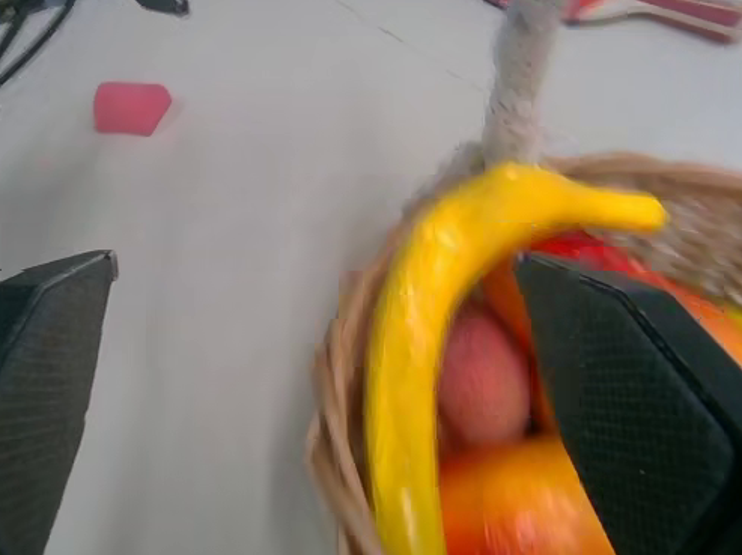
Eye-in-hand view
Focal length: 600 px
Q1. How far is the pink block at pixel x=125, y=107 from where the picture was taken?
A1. 45.0 centimeters

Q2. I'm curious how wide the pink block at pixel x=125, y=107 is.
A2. 5.4 centimeters

